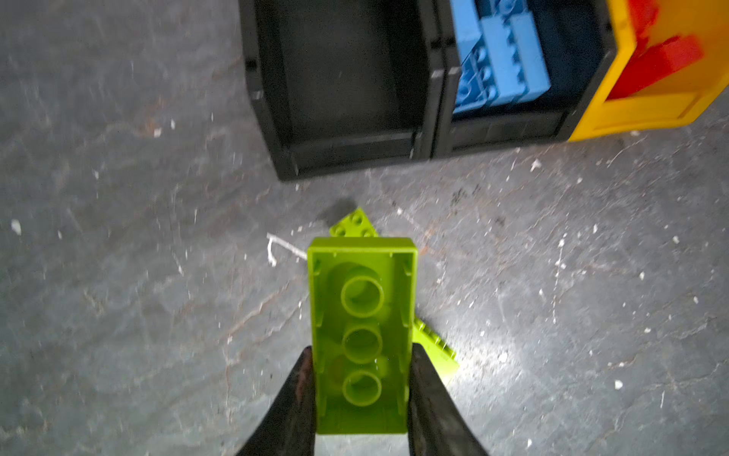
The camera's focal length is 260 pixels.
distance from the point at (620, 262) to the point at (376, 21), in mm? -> 315
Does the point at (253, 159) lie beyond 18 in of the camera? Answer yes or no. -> no
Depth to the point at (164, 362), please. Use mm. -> 210
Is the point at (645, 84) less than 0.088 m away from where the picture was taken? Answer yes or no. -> no
